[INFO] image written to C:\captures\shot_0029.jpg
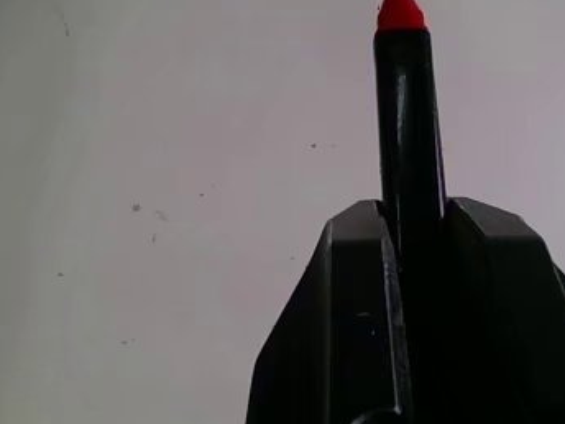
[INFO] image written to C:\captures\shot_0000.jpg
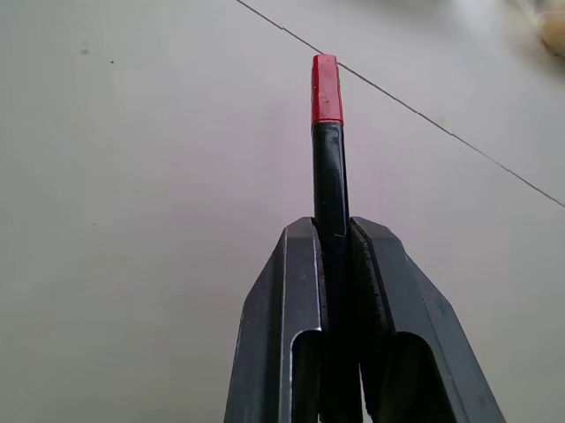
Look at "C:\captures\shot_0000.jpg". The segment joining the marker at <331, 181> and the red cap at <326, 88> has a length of 35 millimetres.
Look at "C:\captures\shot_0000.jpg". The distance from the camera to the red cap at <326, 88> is 111 millimetres.
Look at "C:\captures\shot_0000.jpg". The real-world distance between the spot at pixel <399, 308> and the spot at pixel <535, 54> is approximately 399 millimetres.
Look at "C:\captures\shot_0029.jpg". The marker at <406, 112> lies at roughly 95 millimetres from the camera.
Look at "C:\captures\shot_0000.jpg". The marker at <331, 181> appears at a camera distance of 94 millimetres.
